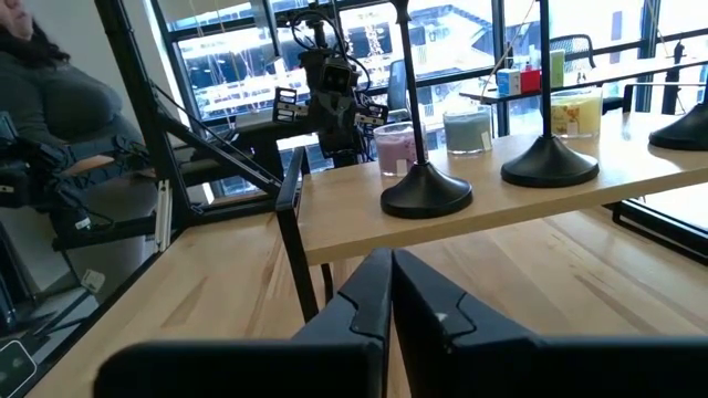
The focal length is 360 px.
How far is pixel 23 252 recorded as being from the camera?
2.413 metres

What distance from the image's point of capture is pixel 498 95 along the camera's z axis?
7.723 ft

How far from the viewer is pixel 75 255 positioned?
82.5 cm

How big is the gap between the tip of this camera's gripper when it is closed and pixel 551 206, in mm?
170

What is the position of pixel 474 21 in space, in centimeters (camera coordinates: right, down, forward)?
(116.9, -183.4, 368.1)

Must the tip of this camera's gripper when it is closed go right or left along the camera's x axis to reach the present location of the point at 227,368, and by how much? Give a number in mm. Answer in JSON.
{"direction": "left", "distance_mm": 23}

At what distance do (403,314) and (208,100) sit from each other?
408.0 centimetres

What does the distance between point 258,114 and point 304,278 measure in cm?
122.0

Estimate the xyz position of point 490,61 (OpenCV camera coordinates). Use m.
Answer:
(1.387, -1.472, 3.816)

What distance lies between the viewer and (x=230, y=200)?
0.842 metres

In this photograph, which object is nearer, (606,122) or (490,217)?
(490,217)

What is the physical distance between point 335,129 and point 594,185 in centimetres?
39.2

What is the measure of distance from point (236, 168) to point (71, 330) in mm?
381

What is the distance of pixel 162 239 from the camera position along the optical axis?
671 mm

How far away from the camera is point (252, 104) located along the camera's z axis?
370.6cm

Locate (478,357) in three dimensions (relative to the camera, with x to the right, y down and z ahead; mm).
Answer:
(16, 21, 47)

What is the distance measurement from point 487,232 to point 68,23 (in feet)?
13.105

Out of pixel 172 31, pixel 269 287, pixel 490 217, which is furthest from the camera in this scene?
pixel 172 31

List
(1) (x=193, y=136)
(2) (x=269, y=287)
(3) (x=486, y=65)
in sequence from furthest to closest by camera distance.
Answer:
(3) (x=486, y=65)
(1) (x=193, y=136)
(2) (x=269, y=287)

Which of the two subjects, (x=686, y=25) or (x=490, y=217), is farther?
(x=686, y=25)

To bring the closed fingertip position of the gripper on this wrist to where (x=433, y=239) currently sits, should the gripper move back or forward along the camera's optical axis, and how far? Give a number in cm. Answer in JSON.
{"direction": "forward", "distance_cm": 12.1}

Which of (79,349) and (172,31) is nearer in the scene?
(79,349)

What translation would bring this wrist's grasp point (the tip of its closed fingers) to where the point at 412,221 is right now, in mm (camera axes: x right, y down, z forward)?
(24, -3, 131)

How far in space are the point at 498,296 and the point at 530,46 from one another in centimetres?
409.6

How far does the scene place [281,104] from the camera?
0.566 meters

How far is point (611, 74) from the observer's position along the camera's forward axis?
7.628 ft

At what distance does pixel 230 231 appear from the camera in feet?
2.271
